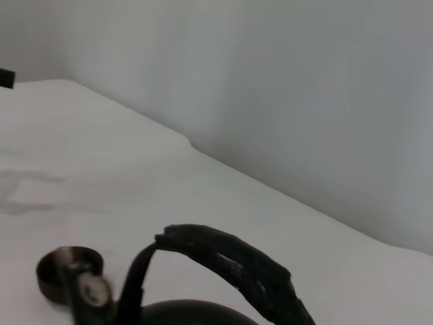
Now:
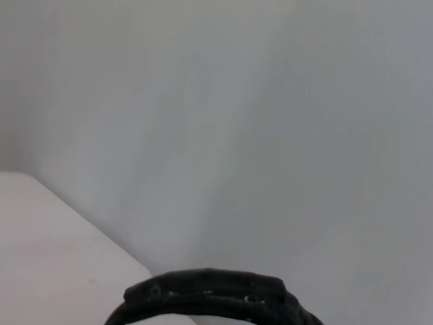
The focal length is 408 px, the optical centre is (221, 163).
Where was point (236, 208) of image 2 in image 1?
[252, 62]
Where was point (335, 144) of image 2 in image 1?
out of view
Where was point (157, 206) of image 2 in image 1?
[185, 80]
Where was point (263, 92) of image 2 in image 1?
out of view
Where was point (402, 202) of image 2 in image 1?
[393, 13]
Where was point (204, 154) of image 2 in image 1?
[216, 20]
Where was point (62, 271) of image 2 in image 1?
[118, 144]
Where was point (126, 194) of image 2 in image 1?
[157, 77]
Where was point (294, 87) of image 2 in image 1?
out of view
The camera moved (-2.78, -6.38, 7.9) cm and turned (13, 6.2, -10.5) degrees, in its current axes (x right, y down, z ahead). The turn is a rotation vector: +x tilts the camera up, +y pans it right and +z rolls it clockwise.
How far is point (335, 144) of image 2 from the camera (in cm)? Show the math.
Match in image 1: out of view, so can't triangulate
Depth ≈ 46.1 cm
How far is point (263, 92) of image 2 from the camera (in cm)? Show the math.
Match in image 1: out of view, so can't triangulate
Depth ≈ 52.3 cm
